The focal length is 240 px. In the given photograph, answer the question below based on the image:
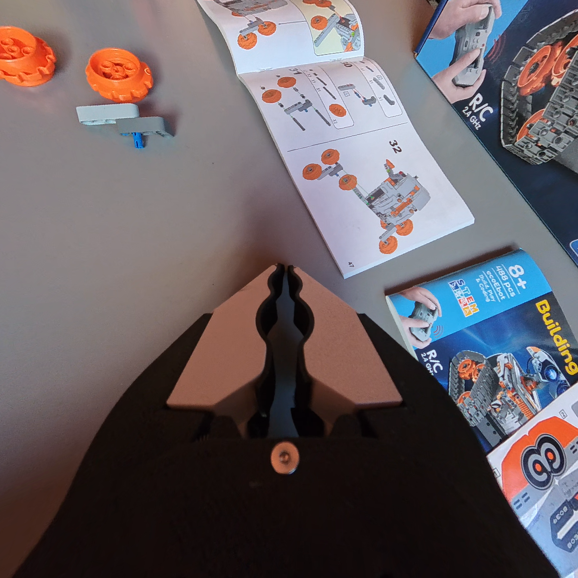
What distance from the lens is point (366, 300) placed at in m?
0.159

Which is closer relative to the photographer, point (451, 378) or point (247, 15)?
point (451, 378)

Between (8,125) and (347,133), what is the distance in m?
0.227

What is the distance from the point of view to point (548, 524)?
0.439ft

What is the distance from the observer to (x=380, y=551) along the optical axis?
3.9 cm

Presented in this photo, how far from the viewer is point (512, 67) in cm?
18.1

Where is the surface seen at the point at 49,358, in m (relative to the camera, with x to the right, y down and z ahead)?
(-0.120, 0.035, 0.122)

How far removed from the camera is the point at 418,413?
0.062m

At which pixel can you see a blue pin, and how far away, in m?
[137,140], 0.157 m

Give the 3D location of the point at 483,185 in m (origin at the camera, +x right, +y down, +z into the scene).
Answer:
(0.165, -0.087, 0.205)

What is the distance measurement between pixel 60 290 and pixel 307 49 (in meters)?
0.259

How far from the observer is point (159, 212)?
0.153 meters

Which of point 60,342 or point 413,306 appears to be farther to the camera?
point 413,306

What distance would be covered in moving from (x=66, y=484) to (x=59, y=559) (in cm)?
10.5

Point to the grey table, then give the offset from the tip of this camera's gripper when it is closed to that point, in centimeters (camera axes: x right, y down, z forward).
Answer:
[141, 219], offset (-9.0, -3.0, -0.4)

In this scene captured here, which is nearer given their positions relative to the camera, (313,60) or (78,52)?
(78,52)

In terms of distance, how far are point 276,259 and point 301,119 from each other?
0.117m

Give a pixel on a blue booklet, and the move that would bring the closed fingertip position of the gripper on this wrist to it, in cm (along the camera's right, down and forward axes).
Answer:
(488, 337), offset (13.3, 4.5, 0.7)

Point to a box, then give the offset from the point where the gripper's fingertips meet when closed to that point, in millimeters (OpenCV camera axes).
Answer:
[516,78], offset (171, -144, 28)

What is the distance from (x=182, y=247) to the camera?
0.149 m

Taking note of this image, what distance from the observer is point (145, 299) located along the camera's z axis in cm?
13.7

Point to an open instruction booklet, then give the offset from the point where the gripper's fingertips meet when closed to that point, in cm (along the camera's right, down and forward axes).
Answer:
(359, 162), offset (5.7, -8.5, 3.6)
